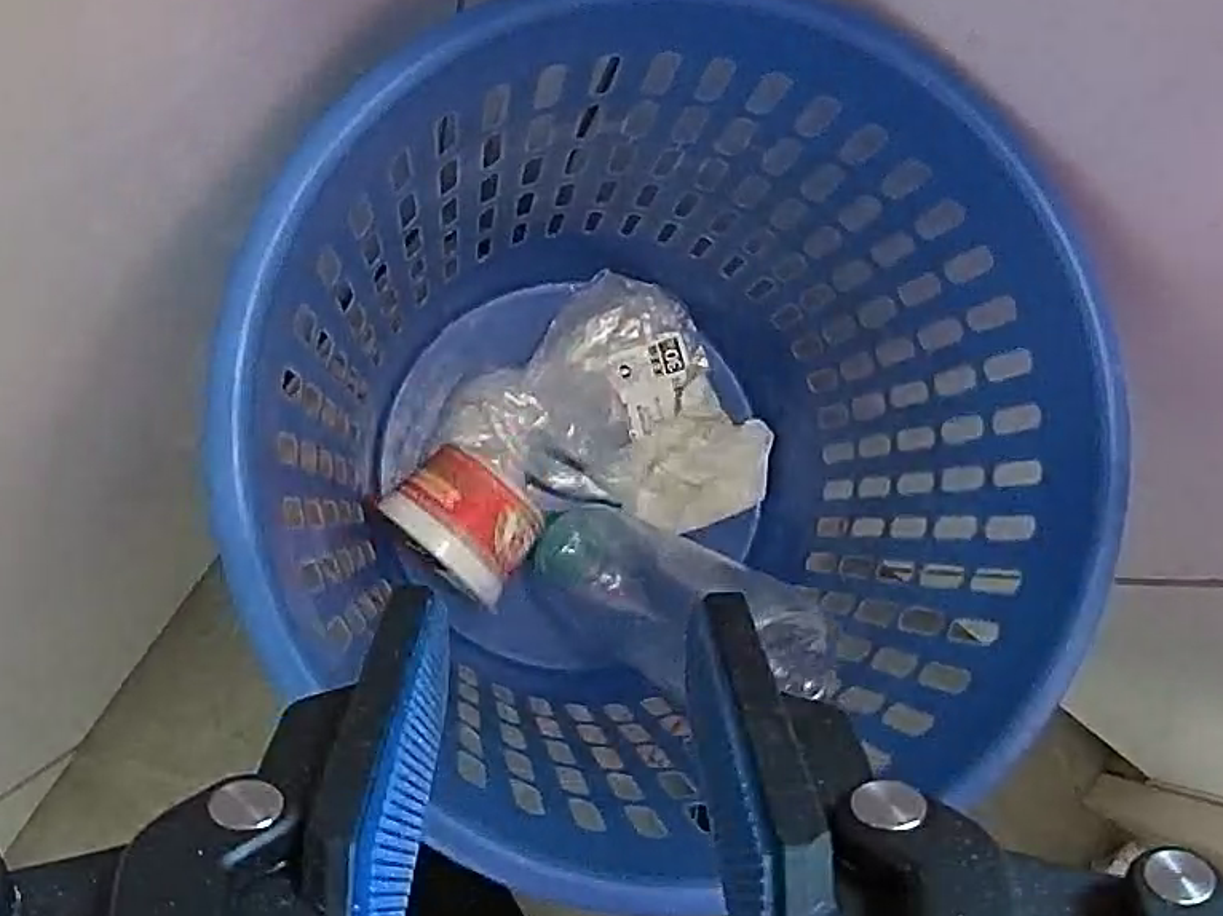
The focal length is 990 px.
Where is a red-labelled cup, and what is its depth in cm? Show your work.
Position in the image: (455, 514)
Endpoints: (428, 562), (506, 477)
Size in the image = √((506 - 428)² + (562 - 477)²) = 115 px
Real size ≈ 3.9 cm
Depth = focal length × real size / size in the image = 990 × 3.9 / 115 = 33.6 cm
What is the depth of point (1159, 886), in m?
0.062
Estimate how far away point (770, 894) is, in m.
0.069
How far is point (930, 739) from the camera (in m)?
0.239
